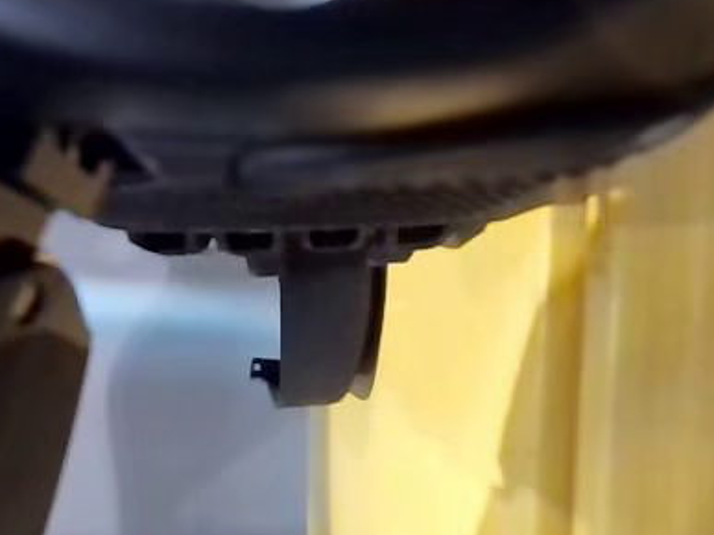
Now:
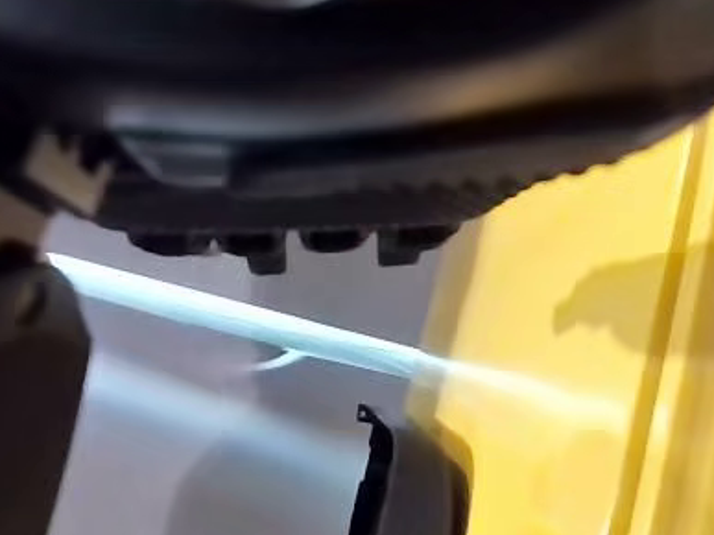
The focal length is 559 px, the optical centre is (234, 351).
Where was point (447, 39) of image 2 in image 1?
on the gripper
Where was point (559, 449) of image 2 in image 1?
out of view
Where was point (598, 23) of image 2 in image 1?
on the gripper
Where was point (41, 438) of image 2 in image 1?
on the gripper
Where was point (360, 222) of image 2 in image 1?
on the gripper
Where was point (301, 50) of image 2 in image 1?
on the gripper
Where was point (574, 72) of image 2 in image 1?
on the gripper
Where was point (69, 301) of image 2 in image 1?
on the gripper
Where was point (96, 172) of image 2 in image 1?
on the gripper
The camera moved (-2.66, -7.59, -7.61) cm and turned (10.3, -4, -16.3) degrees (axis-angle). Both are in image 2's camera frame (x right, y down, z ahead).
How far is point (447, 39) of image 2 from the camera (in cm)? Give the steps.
Match in image 1: it moves with the camera, so can't triangulate
Depth by eye: about 4.6 cm
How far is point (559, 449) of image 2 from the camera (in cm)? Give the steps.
Match in image 1: out of view, so can't triangulate
Depth by eye: about 21.0 cm
